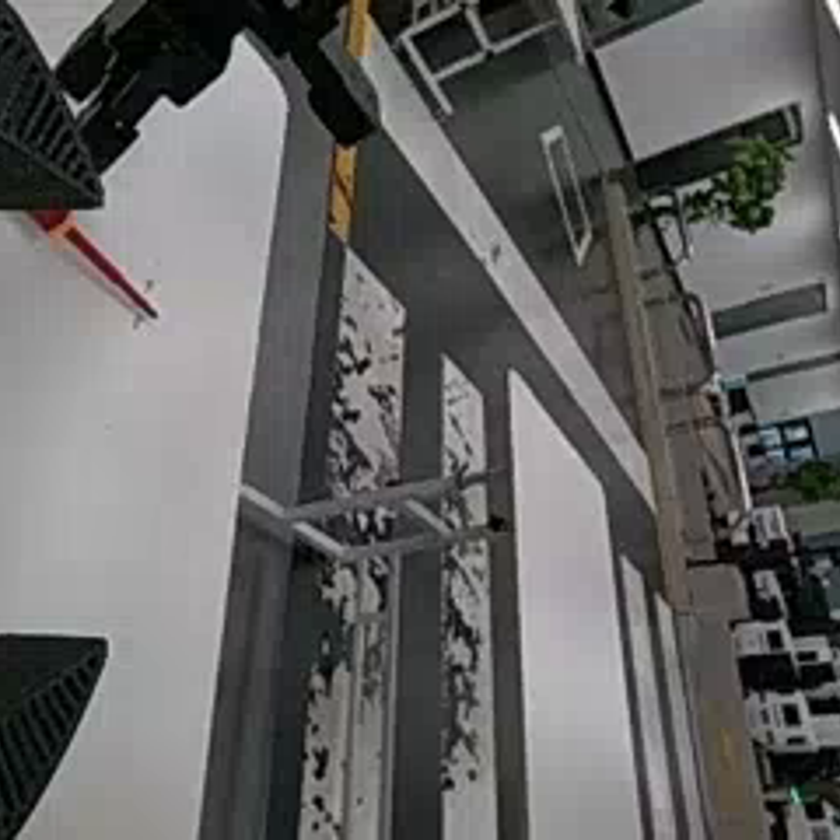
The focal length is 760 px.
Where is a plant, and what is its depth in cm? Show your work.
Pixel: (733, 201)
Opposite edges: (724, 221), (751, 138)
Span in the image = sqrt((751 - 724)^2 + (221 - 138)^2) = 87 px
True span ≈ 86.8 cm
Depth = focal length * true span / span in the image = 760 * 86.8 / 87 = 758.3 cm
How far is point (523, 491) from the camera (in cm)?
132.2
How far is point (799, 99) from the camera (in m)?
8.346
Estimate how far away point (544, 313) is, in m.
4.695
